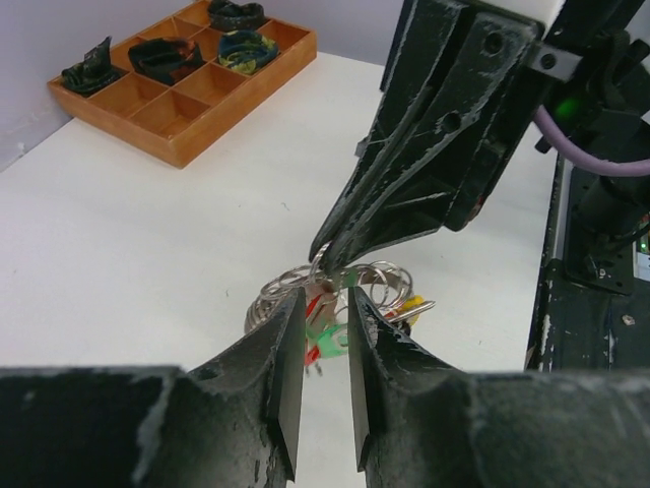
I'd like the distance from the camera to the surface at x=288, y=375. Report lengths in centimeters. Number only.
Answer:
9.2
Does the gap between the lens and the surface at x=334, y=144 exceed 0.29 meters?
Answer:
Yes
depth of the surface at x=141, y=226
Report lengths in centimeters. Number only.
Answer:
48.2
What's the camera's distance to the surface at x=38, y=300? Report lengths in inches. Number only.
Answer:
16.5
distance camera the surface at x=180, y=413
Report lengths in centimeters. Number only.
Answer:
3.6
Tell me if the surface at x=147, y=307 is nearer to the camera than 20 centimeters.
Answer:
No
